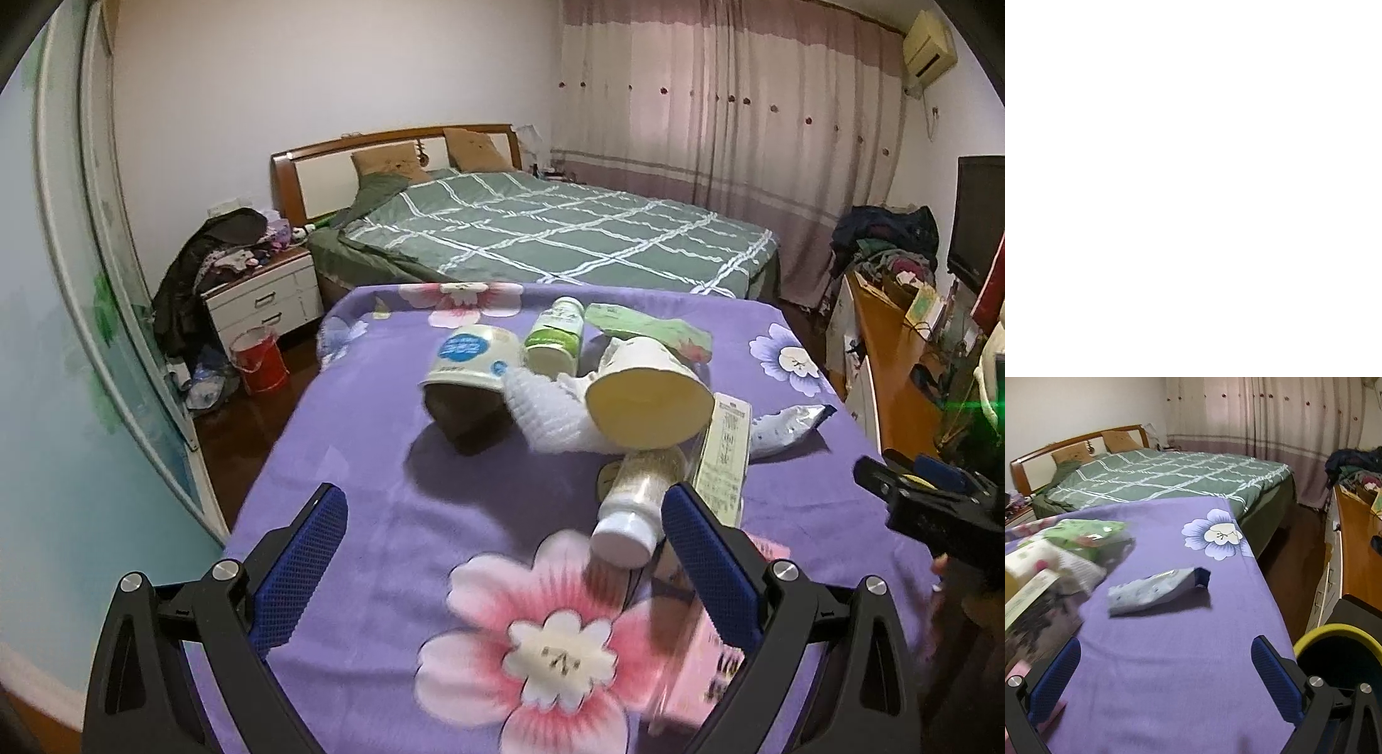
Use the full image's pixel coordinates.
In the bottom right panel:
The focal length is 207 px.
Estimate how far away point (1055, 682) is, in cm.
7.9
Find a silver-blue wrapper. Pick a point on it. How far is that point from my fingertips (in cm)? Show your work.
Where the fingertips would meet: at (1166, 637), depth ~ 12.9 cm
Silver-blue wrapper: at (1153, 590), depth ~ 23.1 cm
Ahead = object depth - fingertip depth = 23.1 - 12.9 = 10.2 cm
Right of the fingertips ~ -1.4 cm
Down from the fingertips ~ -2.6 cm
Total distance = sqrt(ahead**2 + right**2 + down**2) = sqrt(10.2**2 + (-1.4)**2 + (-2.6)**2) = 10.6 cm
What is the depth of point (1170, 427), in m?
2.71
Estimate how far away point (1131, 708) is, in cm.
15.1
